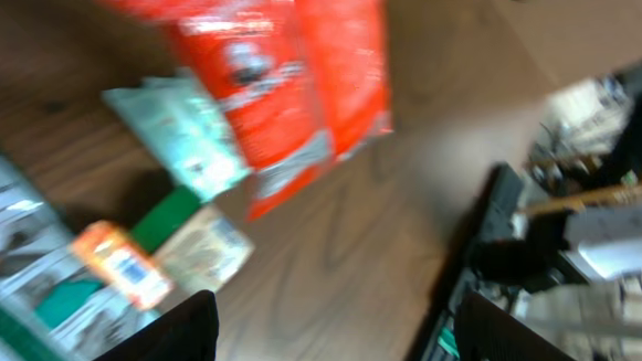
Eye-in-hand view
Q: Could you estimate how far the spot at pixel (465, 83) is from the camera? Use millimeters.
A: 647 mm
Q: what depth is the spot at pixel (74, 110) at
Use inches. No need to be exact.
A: 13 in
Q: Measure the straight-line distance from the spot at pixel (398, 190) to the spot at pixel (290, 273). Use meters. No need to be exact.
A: 0.20 m
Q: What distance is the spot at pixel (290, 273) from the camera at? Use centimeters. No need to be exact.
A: 39 cm
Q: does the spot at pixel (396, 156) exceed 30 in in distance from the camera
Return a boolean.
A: false
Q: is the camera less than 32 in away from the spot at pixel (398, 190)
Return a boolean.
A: true
